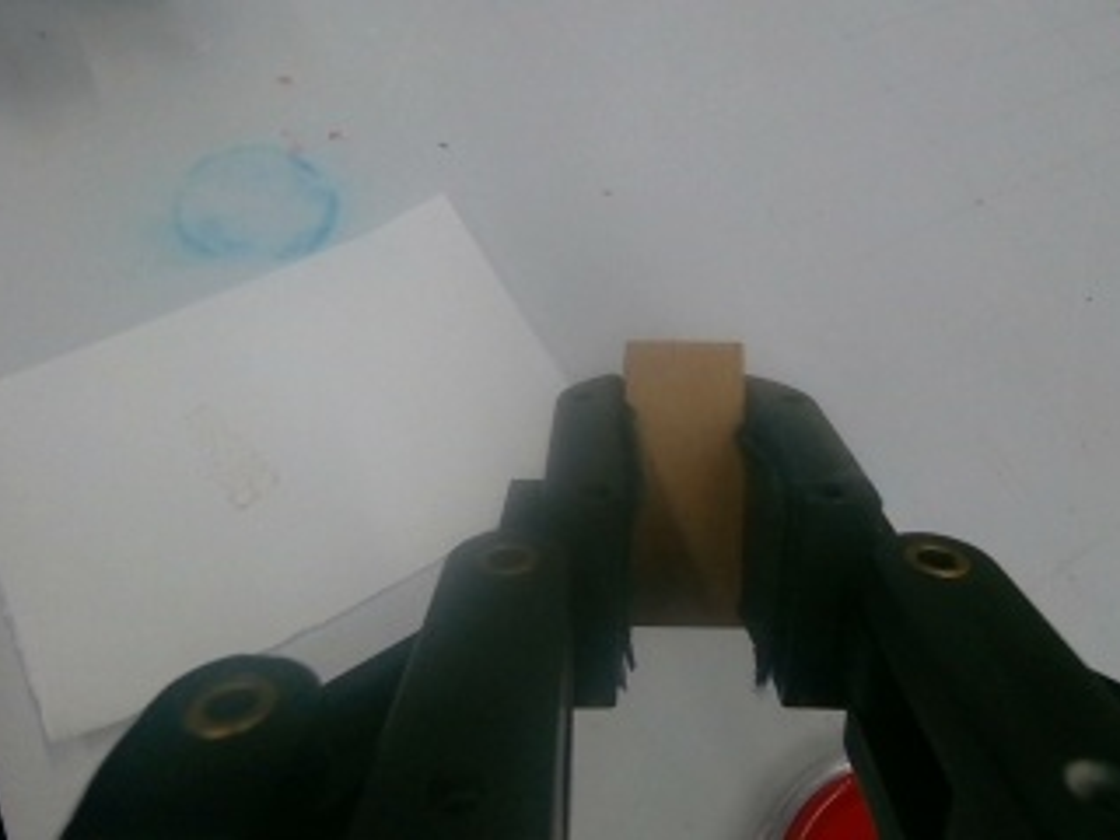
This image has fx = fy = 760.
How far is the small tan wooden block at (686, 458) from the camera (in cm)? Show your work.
Real size ≈ 3.7 cm
Opposite edges: (686, 341), (686, 624)
Size in pixels = 624 − 341 = 283 px
Depth = focal length × real size ÷ size in pixels = 760 × 3.7 ÷ 283 = 9.9 cm
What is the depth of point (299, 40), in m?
0.263
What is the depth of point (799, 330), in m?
0.248
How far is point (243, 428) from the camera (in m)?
0.207
